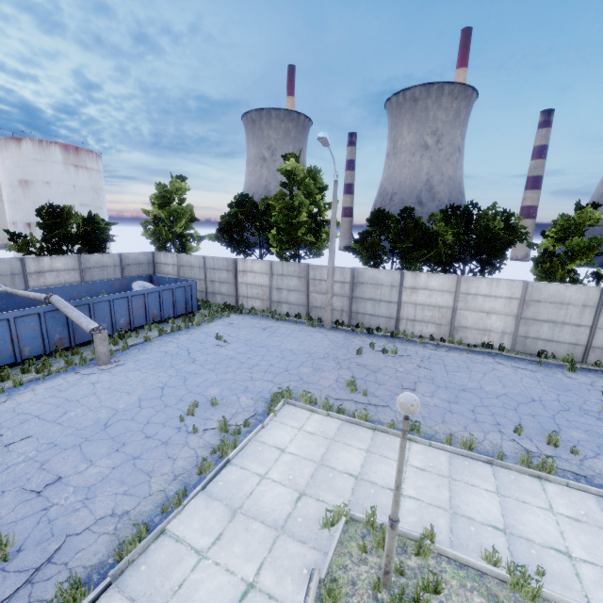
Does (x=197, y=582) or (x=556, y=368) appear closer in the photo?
(x=197, y=582)

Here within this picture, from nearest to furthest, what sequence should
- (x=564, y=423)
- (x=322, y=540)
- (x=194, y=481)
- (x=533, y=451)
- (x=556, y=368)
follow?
(x=322, y=540), (x=194, y=481), (x=533, y=451), (x=564, y=423), (x=556, y=368)

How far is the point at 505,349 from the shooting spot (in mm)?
15766

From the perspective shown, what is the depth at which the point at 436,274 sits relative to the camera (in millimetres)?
16500

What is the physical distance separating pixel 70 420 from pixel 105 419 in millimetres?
974

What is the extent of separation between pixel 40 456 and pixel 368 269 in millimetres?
15937

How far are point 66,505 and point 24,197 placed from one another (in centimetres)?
5430

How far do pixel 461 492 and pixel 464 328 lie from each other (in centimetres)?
1123

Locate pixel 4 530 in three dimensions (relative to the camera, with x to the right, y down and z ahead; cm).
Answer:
(-560, 432, 568)

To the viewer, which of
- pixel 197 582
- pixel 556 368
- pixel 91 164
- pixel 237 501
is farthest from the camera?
pixel 91 164

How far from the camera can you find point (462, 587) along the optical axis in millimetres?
5008

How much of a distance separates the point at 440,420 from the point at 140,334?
49.2 feet

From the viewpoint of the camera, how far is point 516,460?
7953 mm

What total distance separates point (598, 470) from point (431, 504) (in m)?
4.90

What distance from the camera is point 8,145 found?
41.8 meters

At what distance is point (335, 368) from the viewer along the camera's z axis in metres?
13.0

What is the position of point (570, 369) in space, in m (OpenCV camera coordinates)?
(11.97, 3.04, 13.42)

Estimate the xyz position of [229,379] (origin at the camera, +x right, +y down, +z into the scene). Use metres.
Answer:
(-2.81, 3.04, 11.77)

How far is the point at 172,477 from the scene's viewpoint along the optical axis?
277 inches

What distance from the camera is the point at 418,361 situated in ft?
45.6

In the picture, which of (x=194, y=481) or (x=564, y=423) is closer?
(x=194, y=481)

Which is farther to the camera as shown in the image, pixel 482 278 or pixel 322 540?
pixel 482 278

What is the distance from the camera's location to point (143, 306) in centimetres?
1702
